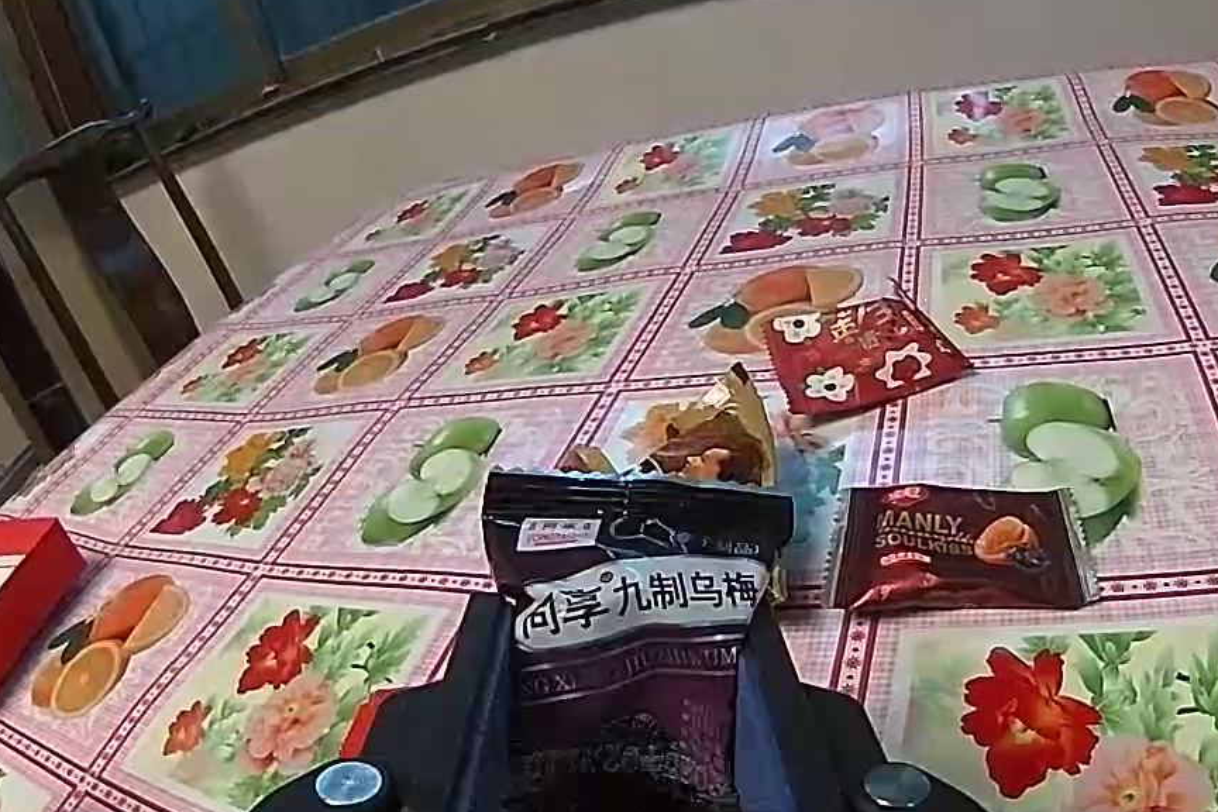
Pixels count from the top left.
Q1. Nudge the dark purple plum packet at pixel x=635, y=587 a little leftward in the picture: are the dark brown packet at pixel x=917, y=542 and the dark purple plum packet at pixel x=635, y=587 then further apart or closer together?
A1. further apart

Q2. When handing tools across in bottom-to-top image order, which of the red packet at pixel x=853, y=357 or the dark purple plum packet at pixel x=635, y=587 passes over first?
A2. the dark purple plum packet

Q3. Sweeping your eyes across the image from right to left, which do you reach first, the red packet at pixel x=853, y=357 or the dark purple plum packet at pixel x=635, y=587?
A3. the red packet

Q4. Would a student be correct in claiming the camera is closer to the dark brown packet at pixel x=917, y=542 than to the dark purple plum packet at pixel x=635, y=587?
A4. no

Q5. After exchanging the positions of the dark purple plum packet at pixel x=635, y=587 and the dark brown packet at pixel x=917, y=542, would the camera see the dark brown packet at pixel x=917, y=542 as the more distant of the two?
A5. no

